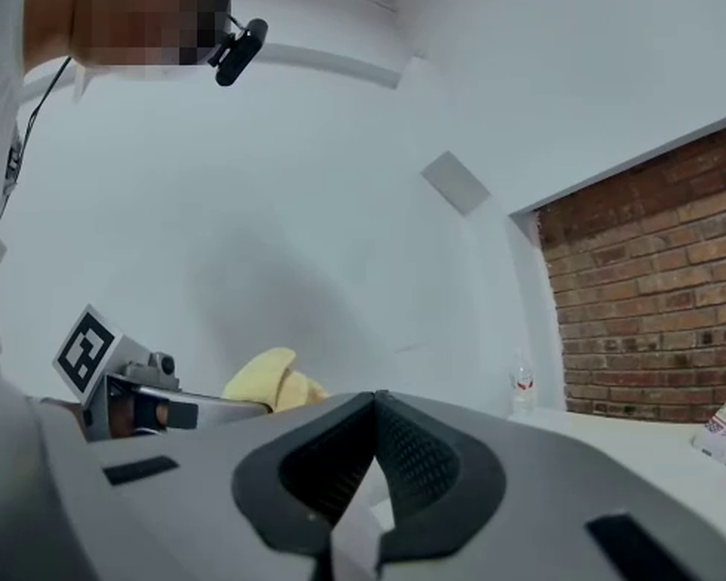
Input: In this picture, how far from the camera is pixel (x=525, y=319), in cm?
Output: 60.9
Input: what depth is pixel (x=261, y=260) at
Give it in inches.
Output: 19.3
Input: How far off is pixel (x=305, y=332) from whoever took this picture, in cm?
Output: 50.7
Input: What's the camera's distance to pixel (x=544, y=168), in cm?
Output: 50.4
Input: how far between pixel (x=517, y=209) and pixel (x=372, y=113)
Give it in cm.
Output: 63.0
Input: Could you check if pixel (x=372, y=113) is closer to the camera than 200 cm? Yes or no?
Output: yes
